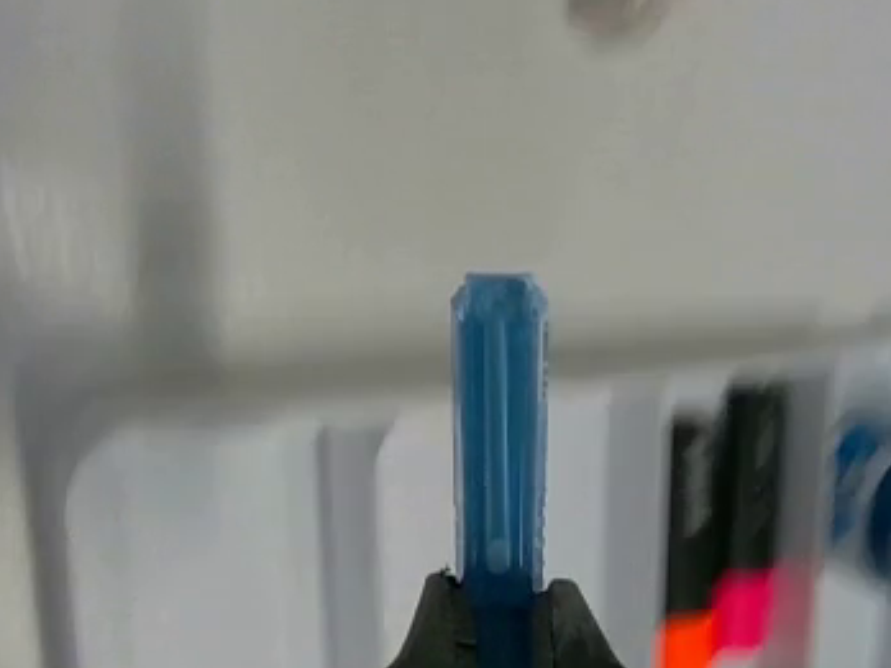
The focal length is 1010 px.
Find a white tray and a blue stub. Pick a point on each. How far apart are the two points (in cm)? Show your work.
White tray: at (226, 374), depth ~ 27.9 cm
Blue stub: at (500, 421), depth ~ 12.6 cm
Difference in the image plane ~ 8.2 cm
Depth difference = 27.9 - 12.6 = 15.3 cm
Total distance = sqrt(difference in the image plane**2 + depth difference**2) = sqrt(8.2**2 + 15.3**2) = 17.4 cm
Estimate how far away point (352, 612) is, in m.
0.313
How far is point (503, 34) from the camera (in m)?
0.301
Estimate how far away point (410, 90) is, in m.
0.290
